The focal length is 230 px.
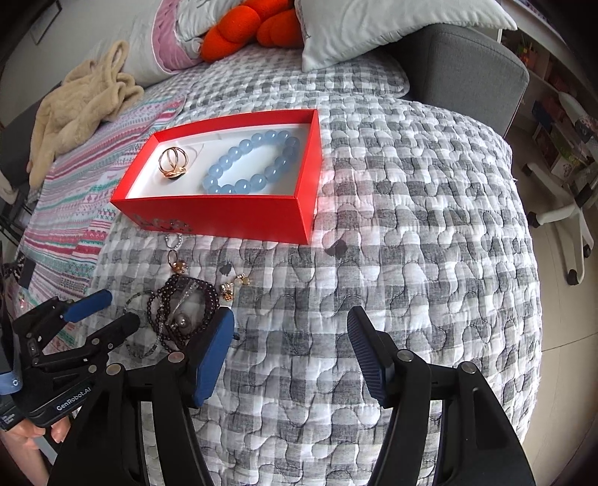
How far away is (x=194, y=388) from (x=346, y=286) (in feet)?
0.383

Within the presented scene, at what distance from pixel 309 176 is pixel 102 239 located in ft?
1.210

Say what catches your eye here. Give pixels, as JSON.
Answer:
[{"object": "gold ring", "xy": [172, 160]}, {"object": "pale blue bead bracelet", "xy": [254, 160]}, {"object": "orange plush", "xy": [246, 26]}, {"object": "beige throw", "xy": [82, 100]}]

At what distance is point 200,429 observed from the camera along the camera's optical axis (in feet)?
0.400

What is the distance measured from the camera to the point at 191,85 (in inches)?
15.29

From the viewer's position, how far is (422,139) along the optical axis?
0.197 m

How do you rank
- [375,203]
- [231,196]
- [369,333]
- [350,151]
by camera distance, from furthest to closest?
[350,151] → [375,203] → [231,196] → [369,333]

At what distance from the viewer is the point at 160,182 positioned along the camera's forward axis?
185mm

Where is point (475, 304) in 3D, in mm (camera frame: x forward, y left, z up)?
(128, -136, -38)

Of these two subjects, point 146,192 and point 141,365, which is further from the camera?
point 146,192

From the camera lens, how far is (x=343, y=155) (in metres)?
0.203

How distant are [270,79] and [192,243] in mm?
342

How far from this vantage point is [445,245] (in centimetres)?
15.1

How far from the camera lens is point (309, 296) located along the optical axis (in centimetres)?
15.3

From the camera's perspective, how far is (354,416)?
0.374ft

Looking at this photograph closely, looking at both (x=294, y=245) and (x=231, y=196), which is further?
(x=294, y=245)

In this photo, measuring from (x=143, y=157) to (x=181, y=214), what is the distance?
0.104 m

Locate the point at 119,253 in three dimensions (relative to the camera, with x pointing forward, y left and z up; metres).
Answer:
(0.204, 0.193, -0.001)
